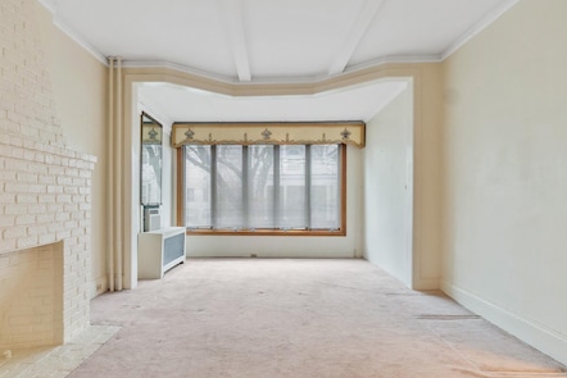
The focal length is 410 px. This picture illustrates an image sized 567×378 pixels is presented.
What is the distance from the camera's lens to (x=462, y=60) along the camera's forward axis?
4167mm

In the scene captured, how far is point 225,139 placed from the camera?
24.3 ft

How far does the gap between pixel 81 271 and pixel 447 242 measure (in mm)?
3585

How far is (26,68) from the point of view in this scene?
2.56m

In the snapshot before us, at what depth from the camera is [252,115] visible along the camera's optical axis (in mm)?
6909

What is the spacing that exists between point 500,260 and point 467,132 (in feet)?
4.18

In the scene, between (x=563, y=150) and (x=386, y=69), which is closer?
(x=563, y=150)

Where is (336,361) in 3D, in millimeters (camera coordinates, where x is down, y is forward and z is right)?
(1117, 2673, 337)

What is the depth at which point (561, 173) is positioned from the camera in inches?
109

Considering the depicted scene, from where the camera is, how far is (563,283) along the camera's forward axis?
2731mm

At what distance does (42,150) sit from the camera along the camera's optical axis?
8.43 feet

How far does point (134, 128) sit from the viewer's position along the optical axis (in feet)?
15.2

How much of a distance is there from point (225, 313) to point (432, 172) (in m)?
2.72

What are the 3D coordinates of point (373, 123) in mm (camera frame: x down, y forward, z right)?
(-1086, 6968, 1486)

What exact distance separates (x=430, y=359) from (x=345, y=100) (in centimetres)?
400

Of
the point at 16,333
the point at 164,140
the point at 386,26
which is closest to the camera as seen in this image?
the point at 16,333

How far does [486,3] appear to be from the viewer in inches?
134

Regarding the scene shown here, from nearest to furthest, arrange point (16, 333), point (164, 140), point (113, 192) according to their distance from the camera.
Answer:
point (16, 333), point (113, 192), point (164, 140)

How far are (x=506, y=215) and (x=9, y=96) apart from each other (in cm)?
361

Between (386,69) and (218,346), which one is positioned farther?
(386,69)

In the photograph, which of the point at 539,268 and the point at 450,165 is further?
the point at 450,165

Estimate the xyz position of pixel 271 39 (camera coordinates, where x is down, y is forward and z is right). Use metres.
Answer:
(-1.46, 4.02, -0.13)

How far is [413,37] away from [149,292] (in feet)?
12.5
